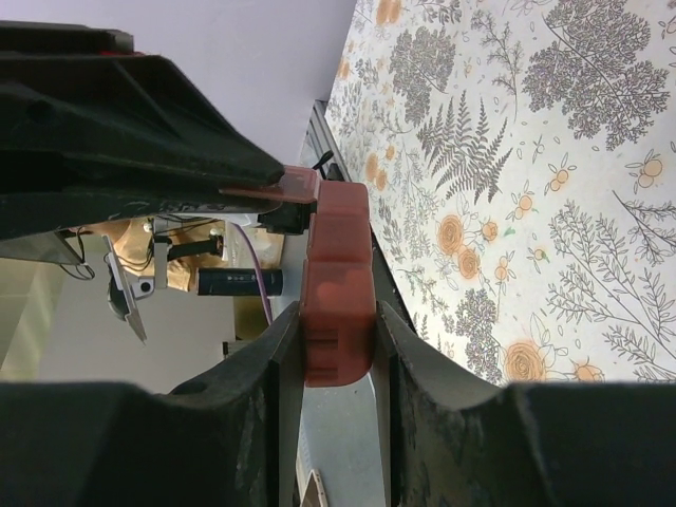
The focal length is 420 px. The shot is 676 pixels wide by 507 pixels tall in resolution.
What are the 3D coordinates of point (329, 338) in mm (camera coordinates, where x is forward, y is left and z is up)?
(124, 4, -24)

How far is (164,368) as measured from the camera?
240.3 cm

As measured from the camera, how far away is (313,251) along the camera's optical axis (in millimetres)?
142

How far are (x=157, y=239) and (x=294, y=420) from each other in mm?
950

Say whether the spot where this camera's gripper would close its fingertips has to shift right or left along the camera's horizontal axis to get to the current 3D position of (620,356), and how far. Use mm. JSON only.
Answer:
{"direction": "right", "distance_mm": 171}

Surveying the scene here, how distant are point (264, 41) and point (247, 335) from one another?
2212 millimetres

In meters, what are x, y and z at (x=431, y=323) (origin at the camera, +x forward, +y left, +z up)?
(0.436, -0.094, -0.069)

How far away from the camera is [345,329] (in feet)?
0.40

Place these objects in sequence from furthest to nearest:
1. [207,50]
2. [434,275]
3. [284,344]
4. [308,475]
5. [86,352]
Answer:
[86,352]
[308,475]
[207,50]
[434,275]
[284,344]

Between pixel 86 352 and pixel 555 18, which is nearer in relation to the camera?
pixel 555 18

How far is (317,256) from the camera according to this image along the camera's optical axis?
0.14 m

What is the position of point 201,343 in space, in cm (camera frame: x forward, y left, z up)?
(255.9, 87.4, -53.2)

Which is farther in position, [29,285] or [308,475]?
[29,285]

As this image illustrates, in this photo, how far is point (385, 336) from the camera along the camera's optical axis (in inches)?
4.18

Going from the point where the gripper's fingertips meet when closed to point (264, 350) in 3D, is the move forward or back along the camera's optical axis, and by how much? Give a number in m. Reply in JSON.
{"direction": "back", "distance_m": 0.053}

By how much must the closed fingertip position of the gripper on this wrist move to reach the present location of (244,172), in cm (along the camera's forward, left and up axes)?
(0.6, 3.5, 5.1)

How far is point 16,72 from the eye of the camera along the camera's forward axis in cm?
13.9

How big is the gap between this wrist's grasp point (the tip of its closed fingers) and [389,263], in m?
0.39

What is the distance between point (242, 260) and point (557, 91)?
91.9cm

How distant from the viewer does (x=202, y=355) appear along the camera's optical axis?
2.52 metres

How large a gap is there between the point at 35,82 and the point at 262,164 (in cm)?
8.4

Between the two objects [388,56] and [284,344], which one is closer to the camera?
[284,344]

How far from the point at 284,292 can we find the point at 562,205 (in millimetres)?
807

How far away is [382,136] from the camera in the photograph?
1.843 ft

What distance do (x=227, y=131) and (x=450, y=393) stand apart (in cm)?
13.9

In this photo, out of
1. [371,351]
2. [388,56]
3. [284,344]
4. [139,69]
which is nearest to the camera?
[284,344]

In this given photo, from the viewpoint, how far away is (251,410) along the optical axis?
2.48 inches
